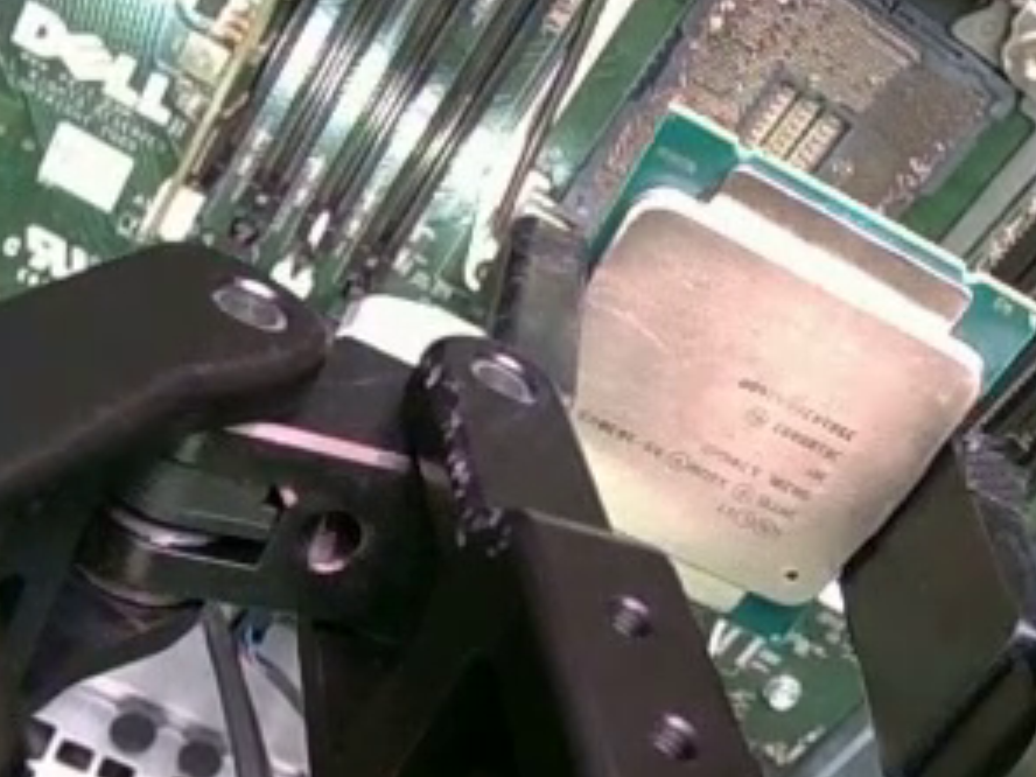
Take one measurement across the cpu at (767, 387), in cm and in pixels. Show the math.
Actual size: about 4.2 cm
Edges: (585, 284), (920, 473)
Apparent size = sqrt((920 - 585)^2 + (473 - 284)^2) = 385 px
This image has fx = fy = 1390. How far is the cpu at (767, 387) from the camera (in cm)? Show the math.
Distance from the camera = focal length * actual size / apparent size = 1390 * 4.2 / 385 = 15.2 cm
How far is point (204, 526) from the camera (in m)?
0.102
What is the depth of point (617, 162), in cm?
22.7
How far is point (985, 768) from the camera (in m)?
0.123
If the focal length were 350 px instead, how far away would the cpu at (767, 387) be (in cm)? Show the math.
Distance from the camera = focal length * actual size / apparent size = 350 * 4.2 / 385 = 3.8 cm
